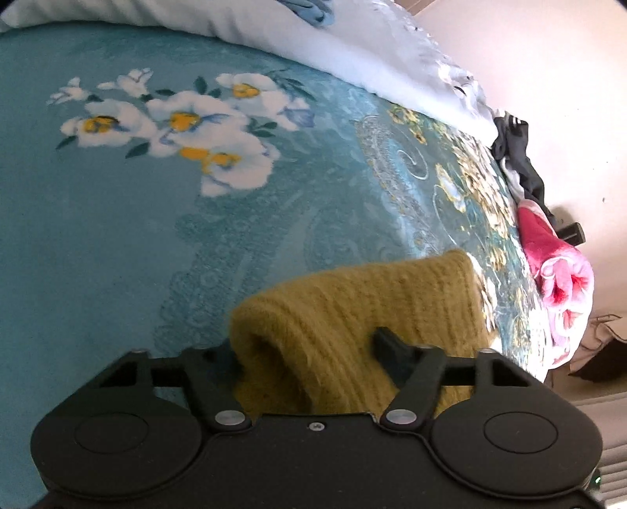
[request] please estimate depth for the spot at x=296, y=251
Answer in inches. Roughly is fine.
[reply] The spot at x=296, y=251 has a depth from the camera of 8 inches.
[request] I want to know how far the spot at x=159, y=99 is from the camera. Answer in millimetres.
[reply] From the viewpoint of this photo, the spot at x=159, y=99 is 178 millimetres away.
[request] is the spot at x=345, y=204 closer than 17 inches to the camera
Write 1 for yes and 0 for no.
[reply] 1
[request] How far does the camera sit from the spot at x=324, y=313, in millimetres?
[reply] Measured from the camera, the spot at x=324, y=313 is 122 millimetres away.
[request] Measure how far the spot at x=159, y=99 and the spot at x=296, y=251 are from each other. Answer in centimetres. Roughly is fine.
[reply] The distance from the spot at x=159, y=99 to the spot at x=296, y=251 is 17 centimetres.
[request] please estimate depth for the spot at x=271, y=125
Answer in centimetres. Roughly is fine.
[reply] The camera sees the spot at x=271, y=125 at a depth of 24 centimetres.
